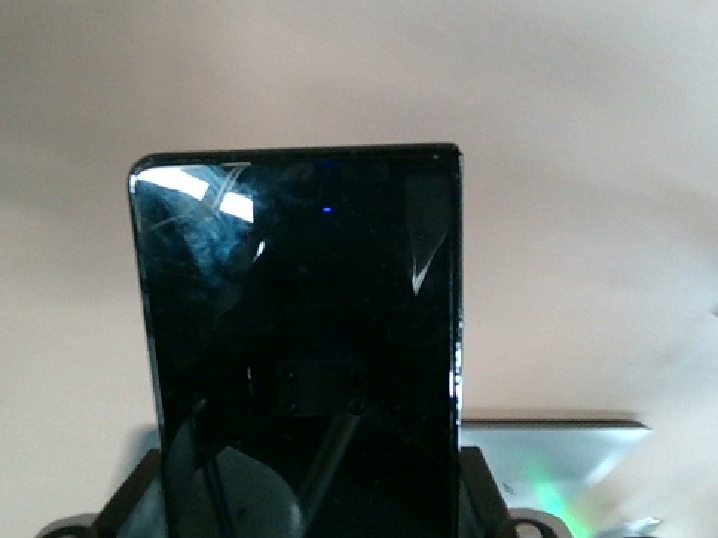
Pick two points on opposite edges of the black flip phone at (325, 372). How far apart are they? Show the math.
Real size ~ 7.1 cm
Endpoints: (154, 374), (458, 371)
Size in the image = sqrt((458 - 154)**2 + (374 - 371)**2) = 304 px
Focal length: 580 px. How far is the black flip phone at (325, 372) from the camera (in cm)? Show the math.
Distance = focal length * real size / size in the image = 580 * 7.1 / 304 = 13.5 cm
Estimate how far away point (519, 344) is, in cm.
46.6
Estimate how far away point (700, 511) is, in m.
1.05
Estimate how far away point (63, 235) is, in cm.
27.0
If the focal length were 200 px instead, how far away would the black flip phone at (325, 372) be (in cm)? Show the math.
Distance = focal length * real size / size in the image = 200 * 7.1 / 304 = 4.7 cm
